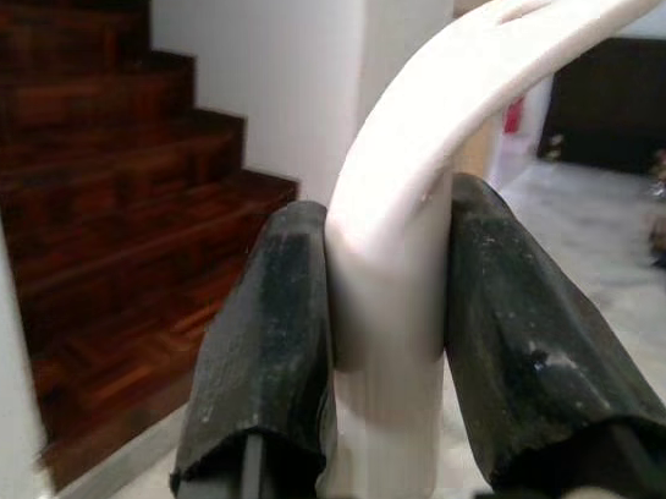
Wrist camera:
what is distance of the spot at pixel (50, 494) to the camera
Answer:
Roughly 82.7 centimetres
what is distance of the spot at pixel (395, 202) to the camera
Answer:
Roughly 6.8 centimetres
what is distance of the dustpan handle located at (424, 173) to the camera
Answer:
Roughly 6.7 centimetres
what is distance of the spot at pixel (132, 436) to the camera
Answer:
Roughly 91.9 centimetres
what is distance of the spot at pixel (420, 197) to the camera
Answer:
Roughly 6.8 centimetres
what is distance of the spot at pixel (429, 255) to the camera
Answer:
Roughly 7.2 centimetres
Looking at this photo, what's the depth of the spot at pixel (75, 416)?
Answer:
Roughly 86.4 centimetres
